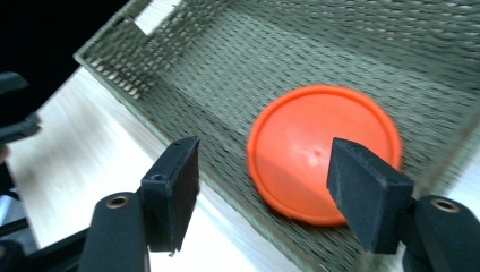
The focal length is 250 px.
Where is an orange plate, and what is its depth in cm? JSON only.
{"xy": [320, 112], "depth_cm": 27.0}
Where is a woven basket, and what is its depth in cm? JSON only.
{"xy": [195, 76], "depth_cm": 38.4}
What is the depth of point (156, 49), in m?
0.378
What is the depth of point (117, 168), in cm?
37.1
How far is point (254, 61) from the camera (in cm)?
35.7
